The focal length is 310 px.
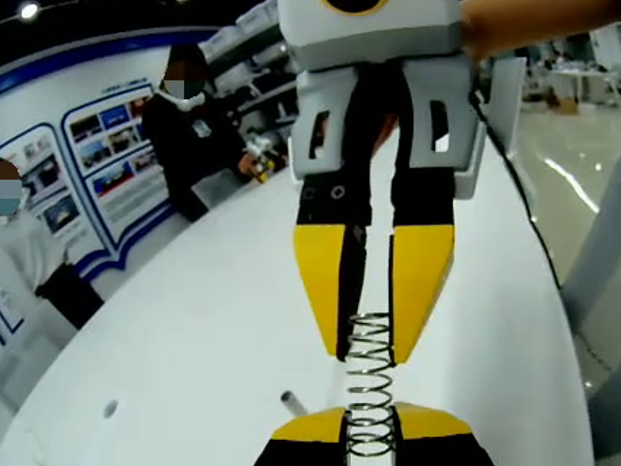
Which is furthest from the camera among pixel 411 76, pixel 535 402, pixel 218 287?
pixel 218 287

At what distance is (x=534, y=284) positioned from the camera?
272mm

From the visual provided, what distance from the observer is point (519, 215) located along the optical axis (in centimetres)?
39.9

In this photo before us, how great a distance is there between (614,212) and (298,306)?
0.40 metres

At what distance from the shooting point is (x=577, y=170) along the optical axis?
6.119 feet

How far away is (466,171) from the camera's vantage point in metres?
0.10

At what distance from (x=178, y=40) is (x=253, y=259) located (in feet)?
10.18

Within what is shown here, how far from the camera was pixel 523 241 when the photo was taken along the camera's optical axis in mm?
341

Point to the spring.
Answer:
(367, 386)

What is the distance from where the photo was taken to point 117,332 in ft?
2.03

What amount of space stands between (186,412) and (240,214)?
810 millimetres

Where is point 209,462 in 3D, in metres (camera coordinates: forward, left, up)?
(0.237, 0.113, -0.223)

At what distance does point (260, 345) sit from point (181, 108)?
1.28 m

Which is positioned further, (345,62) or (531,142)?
(531,142)

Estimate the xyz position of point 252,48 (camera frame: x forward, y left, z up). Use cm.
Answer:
(249.9, 60.3, 171.4)

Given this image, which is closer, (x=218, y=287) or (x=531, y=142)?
(x=218, y=287)

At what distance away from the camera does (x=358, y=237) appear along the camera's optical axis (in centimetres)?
11.8

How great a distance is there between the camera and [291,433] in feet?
0.26
